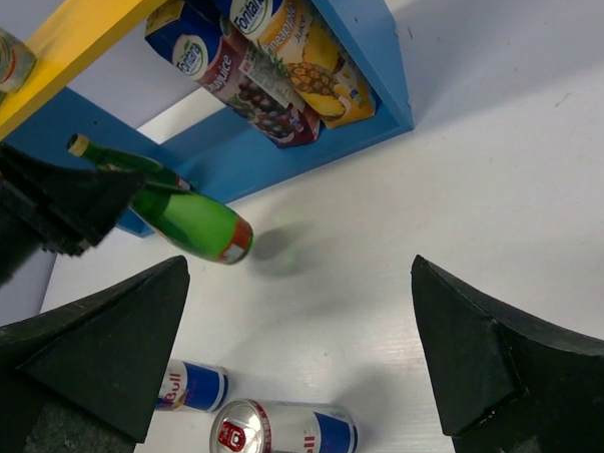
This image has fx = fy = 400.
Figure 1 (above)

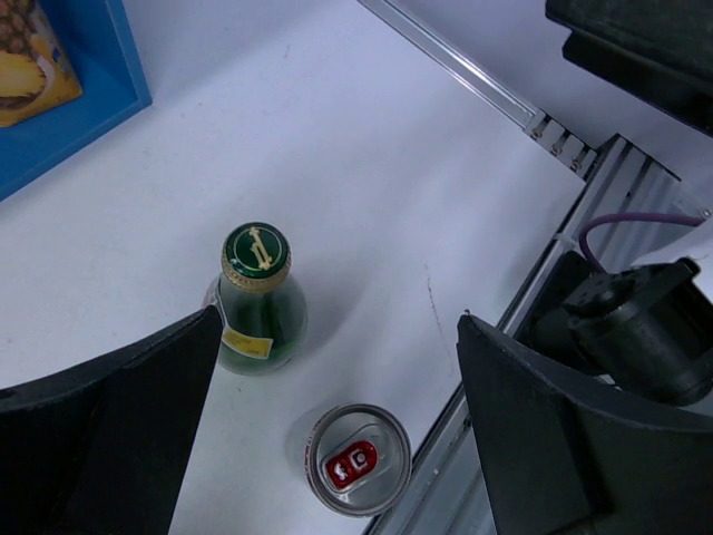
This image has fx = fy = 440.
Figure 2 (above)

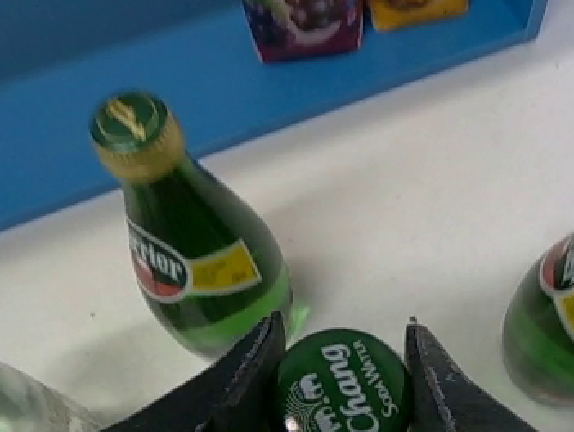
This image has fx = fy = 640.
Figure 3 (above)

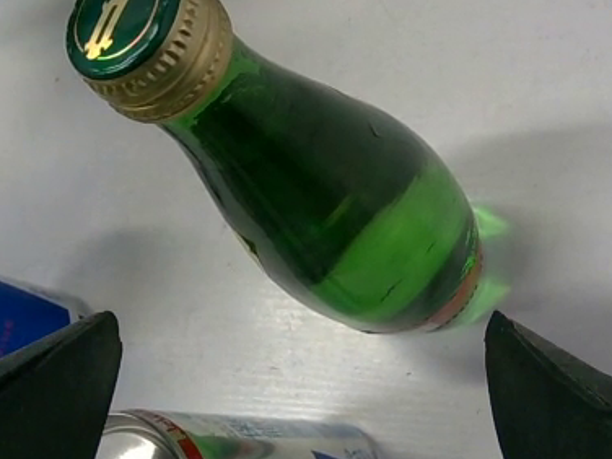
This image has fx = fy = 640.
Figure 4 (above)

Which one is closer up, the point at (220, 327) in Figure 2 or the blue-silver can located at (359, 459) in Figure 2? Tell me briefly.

The point at (220, 327) in Figure 2 is closest.

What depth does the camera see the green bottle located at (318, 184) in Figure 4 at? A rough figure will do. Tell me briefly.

About 15 cm from the camera.

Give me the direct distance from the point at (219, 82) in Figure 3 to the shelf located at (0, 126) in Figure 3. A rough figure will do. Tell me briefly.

~15 cm

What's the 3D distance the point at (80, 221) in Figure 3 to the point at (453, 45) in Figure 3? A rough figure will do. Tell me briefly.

~28 cm

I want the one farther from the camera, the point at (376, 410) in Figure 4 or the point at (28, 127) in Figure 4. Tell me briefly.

The farther one is the point at (28, 127) in Figure 4.

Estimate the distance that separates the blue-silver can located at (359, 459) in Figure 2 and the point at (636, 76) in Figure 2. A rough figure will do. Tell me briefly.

It comes to 21 cm.

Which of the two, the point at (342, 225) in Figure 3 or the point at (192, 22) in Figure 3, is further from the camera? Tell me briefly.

The point at (192, 22) in Figure 3 is farther.

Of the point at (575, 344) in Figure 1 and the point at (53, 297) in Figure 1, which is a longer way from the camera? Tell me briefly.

My answer is the point at (53, 297) in Figure 1.

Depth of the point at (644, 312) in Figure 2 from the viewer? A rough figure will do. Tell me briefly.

Approximately 26 cm.

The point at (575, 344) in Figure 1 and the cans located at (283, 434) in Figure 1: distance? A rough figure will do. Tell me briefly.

Somewhere around 25 cm.

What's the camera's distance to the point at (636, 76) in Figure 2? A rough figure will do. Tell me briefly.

Close to 19 cm.

